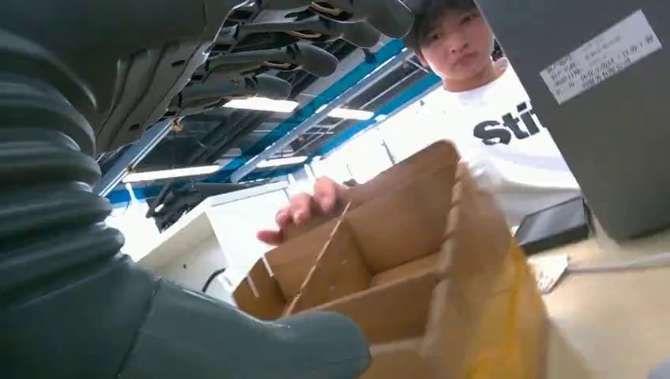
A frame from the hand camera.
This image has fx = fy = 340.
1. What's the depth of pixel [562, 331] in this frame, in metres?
About 0.217 m.
